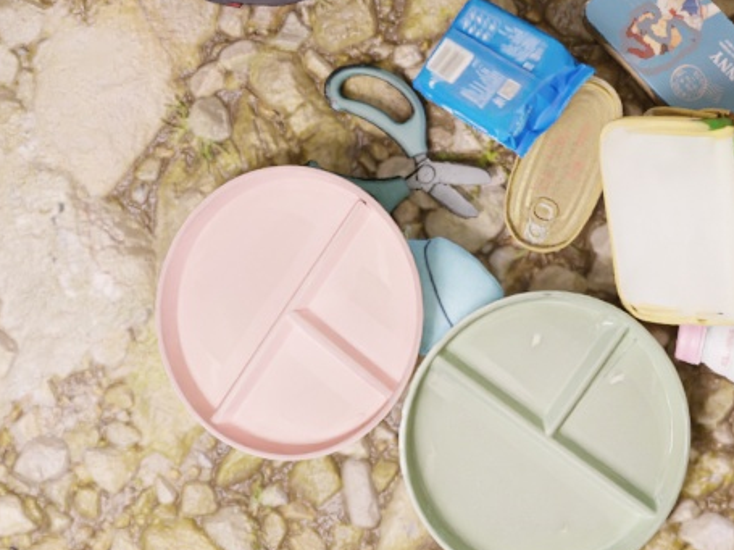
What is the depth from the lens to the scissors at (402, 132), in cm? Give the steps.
Opposite edges: (337, 68), (470, 217)
Real size across the line of sight ≈ 16.4 cm
Size in pixels = √((470 − 337)² + (217 − 68)²) = 200 px
Focal length ≈ 1480 px
Distance = focal length × real size / size in pixels = 1480 × 16.4 / 200 = 121.4 cm
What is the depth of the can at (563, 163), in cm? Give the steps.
Opposite edges: (608, 81), (524, 248)
Real size across the line of sight ≈ 15.1 cm
Size in pixels = √((608 − 524)² + (248 − 81)²) = 187 px
Distance = focal length × real size / size in pixels = 1480 × 15.1 / 187 = 119.5 cm
